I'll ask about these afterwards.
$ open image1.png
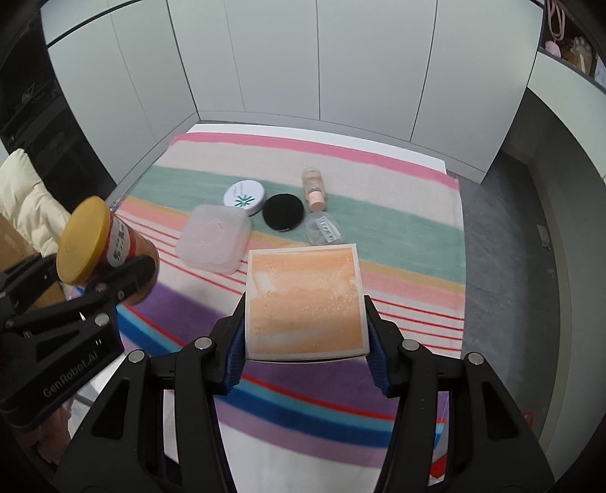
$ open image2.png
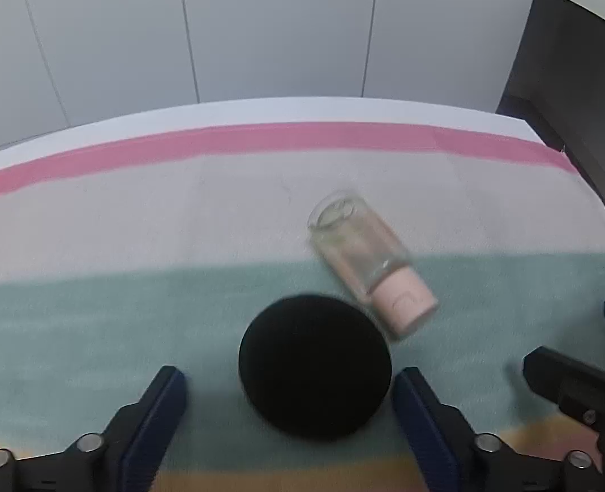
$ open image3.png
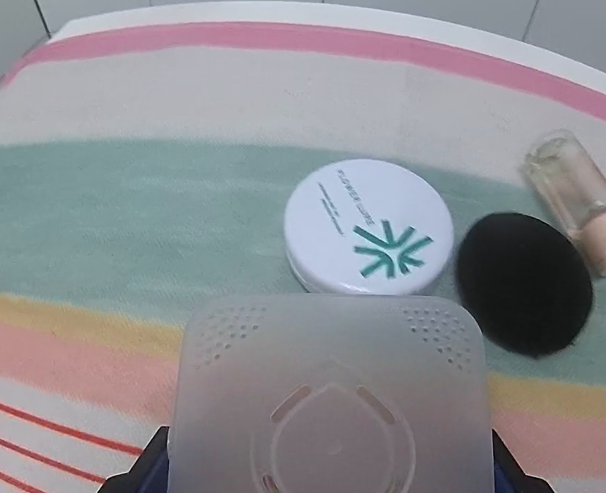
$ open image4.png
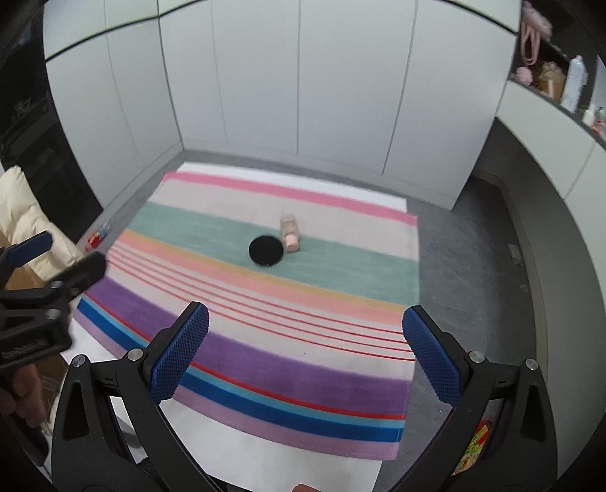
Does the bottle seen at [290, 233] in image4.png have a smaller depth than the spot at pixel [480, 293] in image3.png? No
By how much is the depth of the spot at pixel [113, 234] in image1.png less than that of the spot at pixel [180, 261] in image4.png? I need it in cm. 24.6cm
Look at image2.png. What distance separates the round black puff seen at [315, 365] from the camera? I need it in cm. 10.9cm
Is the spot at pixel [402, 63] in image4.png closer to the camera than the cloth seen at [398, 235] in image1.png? No
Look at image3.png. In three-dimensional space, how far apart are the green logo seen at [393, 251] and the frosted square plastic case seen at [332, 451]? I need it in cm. 6.6cm
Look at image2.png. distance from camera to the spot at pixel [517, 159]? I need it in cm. 21.7cm
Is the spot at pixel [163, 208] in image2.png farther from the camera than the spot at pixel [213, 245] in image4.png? No
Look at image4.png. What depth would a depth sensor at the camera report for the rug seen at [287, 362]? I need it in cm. 25.8cm
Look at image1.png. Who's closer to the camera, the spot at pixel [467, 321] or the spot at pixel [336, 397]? The spot at pixel [336, 397]
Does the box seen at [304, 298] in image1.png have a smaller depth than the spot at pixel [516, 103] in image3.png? Yes
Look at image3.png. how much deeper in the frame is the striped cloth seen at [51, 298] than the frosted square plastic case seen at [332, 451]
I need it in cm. 5.3cm
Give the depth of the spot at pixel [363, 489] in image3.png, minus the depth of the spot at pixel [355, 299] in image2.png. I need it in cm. -5.7cm
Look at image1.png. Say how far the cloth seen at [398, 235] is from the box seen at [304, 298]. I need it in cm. 21.6cm
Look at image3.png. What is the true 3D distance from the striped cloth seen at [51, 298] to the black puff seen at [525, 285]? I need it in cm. 17.2cm
